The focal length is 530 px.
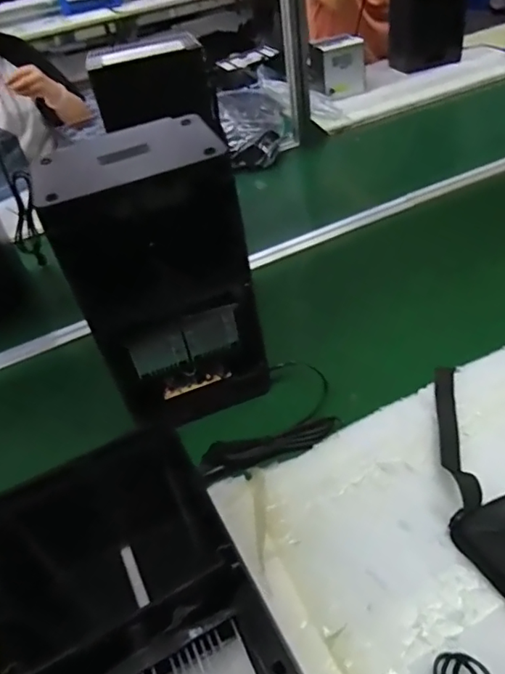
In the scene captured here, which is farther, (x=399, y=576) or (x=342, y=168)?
(x=342, y=168)

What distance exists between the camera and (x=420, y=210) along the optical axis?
1076mm

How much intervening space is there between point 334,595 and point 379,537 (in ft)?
0.257

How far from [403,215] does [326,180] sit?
0.407 m

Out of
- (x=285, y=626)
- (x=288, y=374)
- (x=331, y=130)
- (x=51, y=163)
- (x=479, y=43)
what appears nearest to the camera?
(x=285, y=626)

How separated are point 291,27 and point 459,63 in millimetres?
838

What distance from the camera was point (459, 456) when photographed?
0.606 meters

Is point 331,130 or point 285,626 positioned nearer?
point 285,626

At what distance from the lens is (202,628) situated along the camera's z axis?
39.5 centimetres

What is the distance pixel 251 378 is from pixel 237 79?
4.483 ft

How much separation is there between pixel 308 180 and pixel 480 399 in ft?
3.053

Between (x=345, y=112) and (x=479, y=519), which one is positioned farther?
(x=345, y=112)

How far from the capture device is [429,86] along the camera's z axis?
1699mm

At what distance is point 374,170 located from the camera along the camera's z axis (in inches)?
57.50

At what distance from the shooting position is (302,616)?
50.6 cm

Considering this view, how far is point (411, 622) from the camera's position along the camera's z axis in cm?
50.0

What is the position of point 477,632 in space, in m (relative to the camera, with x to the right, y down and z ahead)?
(0.207, 0.272, 0.485)

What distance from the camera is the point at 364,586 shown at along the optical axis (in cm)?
52.9

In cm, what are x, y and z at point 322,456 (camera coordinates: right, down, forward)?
(8.5, 14.5, 63.8)

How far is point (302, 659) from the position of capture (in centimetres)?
47.6

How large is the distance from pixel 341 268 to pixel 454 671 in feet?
2.763

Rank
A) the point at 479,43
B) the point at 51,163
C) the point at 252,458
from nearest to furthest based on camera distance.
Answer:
the point at 51,163 → the point at 252,458 → the point at 479,43

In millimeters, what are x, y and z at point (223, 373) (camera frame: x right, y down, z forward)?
(-43, 54, 771)
